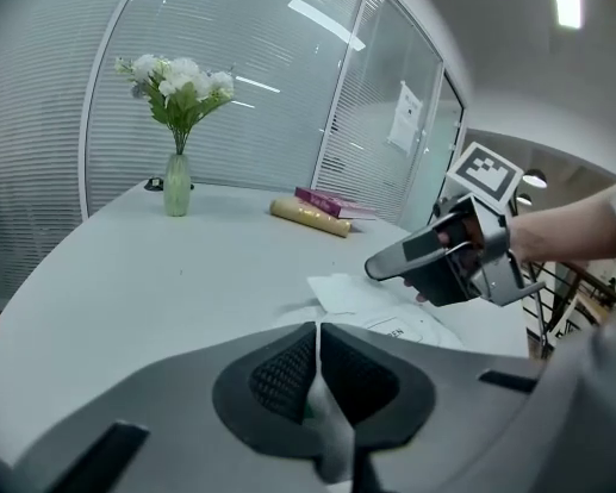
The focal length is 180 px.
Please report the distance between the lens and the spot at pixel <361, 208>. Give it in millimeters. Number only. 476
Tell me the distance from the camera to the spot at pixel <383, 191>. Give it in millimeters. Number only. 1341
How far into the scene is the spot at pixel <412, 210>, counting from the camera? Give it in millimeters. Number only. 1806
